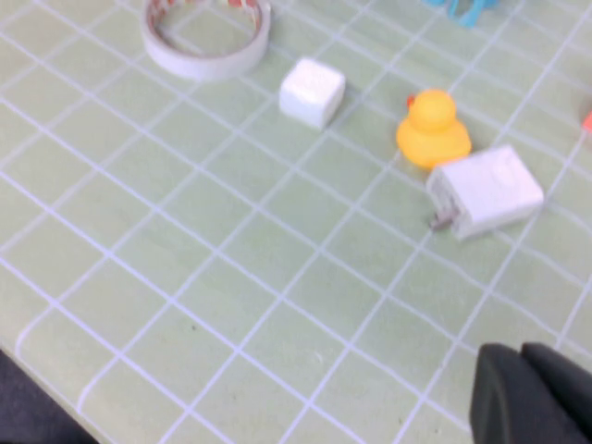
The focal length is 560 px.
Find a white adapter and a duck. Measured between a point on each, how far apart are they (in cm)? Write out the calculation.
White adapter: pixel (484, 191), depth ≈ 35.5 cm
Duck: pixel (432, 138), depth ≈ 37.9 cm
Offset in the image plane ≈ 4.6 cm
Depth offset = 37.9 - 35.5 = 2.4 cm
Distance = √(offset in the image plane² + depth offset²) = √(4.6² + 2.4²) = 5.2 cm
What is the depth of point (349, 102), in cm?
42.1
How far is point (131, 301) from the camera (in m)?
0.331
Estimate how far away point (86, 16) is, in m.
0.438
